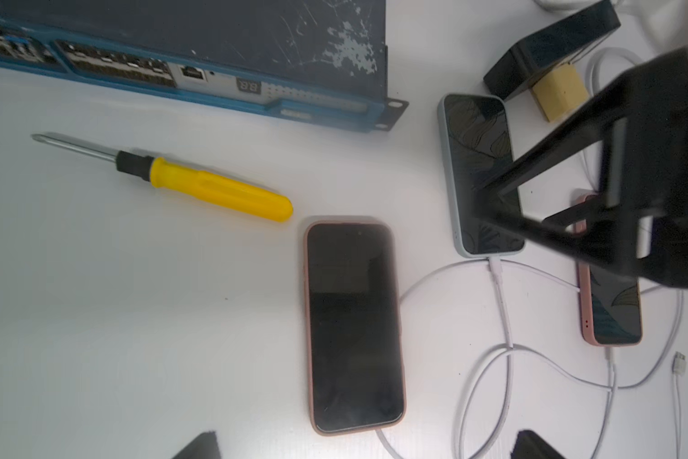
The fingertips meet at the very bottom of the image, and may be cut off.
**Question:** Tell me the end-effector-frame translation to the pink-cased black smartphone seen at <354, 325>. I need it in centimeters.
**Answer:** left 0.8, down 5.4, forward 13.1

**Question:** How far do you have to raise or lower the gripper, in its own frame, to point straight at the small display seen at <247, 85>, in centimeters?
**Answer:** up 10.0

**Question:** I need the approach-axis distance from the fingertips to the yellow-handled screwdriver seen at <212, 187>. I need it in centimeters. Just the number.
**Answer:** 14.9

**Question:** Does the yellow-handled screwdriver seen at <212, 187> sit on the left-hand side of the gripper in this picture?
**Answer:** Yes

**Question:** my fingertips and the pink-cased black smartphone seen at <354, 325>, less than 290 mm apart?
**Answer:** Yes

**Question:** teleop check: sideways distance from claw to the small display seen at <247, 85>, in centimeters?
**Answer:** left 8.3

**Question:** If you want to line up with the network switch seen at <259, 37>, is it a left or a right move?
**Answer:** left

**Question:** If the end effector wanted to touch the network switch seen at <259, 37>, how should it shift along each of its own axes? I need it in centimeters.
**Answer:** left 7.0, up 12.6, forward 18.7

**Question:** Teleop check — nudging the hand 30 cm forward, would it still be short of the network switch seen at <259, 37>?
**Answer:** No

